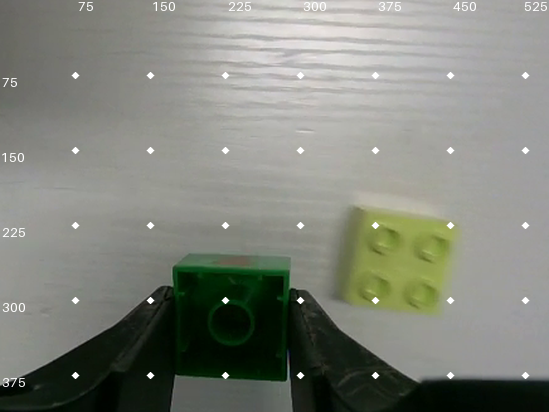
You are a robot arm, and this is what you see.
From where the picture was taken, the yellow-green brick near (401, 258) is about 16 centimeters away.
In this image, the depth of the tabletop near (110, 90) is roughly 17 centimeters.
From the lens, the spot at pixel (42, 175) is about 17 centimeters away.
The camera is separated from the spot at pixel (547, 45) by 18 centimeters.
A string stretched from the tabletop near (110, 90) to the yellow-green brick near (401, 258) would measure 11 centimeters.
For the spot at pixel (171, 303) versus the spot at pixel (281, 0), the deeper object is the spot at pixel (281, 0).
